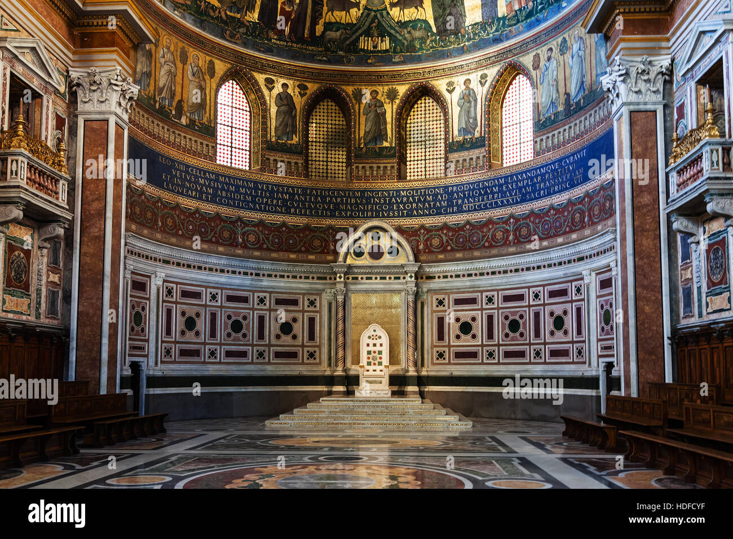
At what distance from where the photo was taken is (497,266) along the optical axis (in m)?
27.2

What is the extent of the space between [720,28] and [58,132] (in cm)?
1709

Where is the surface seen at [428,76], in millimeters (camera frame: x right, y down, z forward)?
(2683, -8317, 29750)

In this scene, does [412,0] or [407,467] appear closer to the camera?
[407,467]

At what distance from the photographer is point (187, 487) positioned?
1101 centimetres

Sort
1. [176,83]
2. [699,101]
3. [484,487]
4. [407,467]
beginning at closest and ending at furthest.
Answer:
[484,487]
[407,467]
[699,101]
[176,83]

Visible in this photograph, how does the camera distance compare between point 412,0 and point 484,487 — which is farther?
point 412,0

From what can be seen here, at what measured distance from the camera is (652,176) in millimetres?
18703

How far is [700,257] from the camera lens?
663 inches

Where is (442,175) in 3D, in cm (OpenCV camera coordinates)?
(326, -403, 2945)

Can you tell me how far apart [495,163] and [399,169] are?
4.19 meters

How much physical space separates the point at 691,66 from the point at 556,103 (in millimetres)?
9141

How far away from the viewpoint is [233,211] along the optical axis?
27.4 meters

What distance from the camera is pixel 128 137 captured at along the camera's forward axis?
22.4 meters

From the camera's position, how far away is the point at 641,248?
18516 mm

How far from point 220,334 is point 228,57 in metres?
11.1

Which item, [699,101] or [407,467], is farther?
[699,101]

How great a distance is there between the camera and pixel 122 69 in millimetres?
21000

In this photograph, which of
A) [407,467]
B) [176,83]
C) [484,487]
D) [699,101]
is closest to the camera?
[484,487]

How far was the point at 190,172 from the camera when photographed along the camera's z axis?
1027 inches

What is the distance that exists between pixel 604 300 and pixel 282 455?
12.6 meters

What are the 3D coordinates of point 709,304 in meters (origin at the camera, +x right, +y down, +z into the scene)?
(8.08, 0.82, 16.27)
